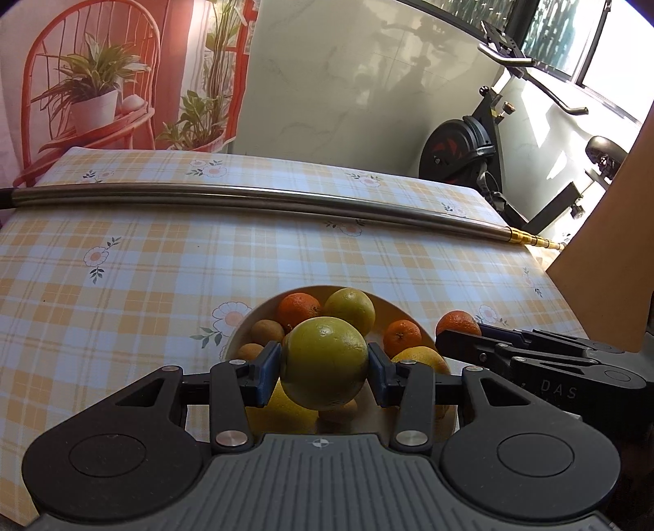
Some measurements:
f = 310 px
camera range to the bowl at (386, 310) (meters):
0.29
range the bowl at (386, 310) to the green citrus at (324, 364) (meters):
0.18
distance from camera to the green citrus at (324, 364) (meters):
0.12
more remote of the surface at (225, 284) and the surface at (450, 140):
surface at (450, 140)
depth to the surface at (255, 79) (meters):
1.12
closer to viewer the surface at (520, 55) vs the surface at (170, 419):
surface at (170, 419)
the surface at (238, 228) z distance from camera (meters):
0.35
